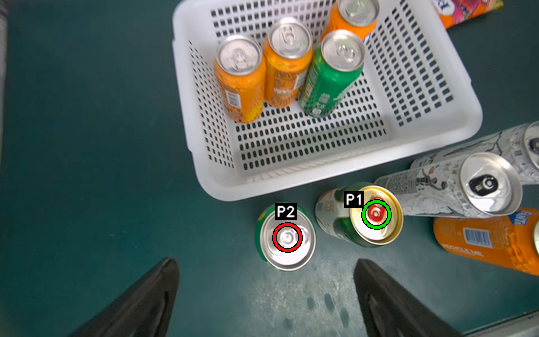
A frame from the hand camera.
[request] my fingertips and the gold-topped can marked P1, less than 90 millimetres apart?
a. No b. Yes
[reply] a
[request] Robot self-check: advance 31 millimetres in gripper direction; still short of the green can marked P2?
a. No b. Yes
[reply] b
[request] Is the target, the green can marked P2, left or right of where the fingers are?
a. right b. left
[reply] a
